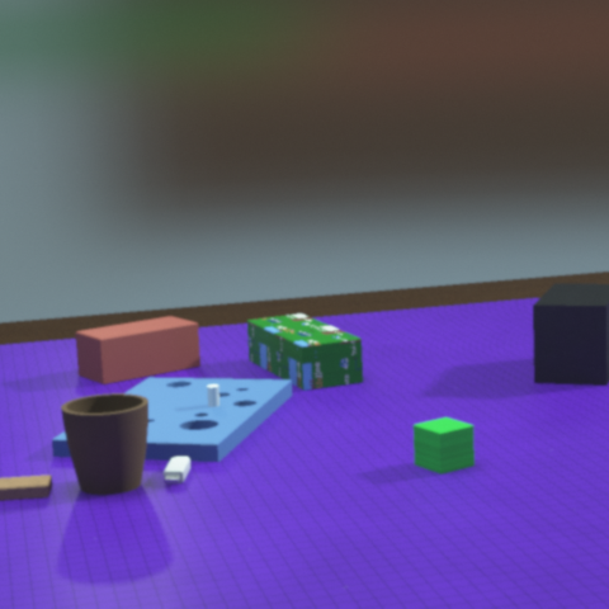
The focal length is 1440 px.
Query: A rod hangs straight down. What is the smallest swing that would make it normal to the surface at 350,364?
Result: 90°
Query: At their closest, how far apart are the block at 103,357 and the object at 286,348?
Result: 0.04 metres
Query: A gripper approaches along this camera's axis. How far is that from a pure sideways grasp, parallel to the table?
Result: 10°
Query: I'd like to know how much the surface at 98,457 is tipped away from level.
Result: 80°
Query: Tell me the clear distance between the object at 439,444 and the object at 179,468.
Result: 0.13 metres
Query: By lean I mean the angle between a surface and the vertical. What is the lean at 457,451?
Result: 0°
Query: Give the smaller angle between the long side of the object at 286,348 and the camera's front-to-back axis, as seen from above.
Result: 21°
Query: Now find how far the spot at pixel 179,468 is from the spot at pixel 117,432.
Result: 0.05 metres
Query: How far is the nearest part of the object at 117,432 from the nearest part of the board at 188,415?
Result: 0.03 metres
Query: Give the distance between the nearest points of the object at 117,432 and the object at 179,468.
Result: 0.01 metres
